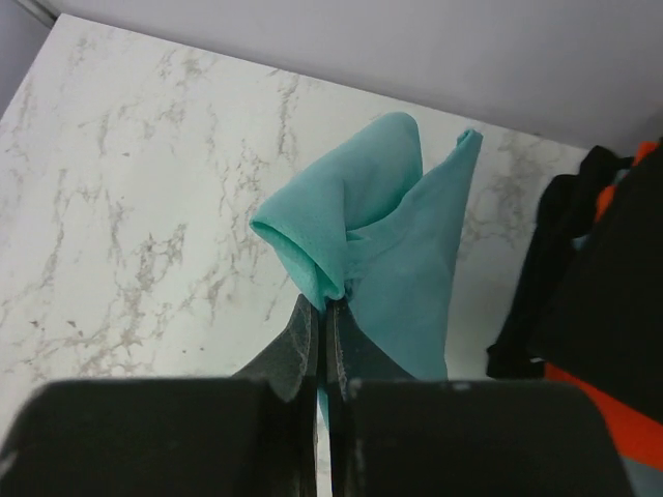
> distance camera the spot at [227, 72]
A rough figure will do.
Around 20 in
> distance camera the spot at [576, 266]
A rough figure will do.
Around 10 in
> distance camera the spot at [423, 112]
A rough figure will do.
Around 16 in
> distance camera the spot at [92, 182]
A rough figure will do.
Around 22 in
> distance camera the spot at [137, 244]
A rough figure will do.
Around 20 in
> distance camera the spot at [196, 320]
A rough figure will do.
Around 18 in
